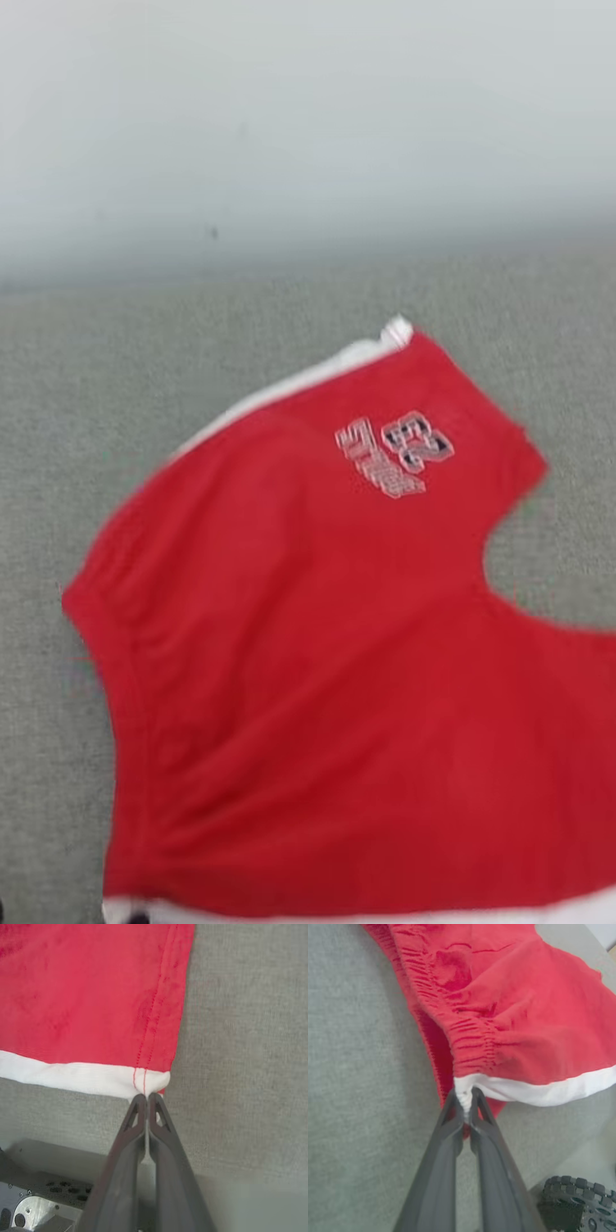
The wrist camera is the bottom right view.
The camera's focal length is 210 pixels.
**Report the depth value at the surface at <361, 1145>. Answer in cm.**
11.0 cm

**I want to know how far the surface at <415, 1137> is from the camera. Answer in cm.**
12.6 cm

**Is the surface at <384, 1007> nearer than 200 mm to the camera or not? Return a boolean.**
true

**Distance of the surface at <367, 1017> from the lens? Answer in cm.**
13.7 cm

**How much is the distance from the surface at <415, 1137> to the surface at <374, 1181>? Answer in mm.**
32 mm

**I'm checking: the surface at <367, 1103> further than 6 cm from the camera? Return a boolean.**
true

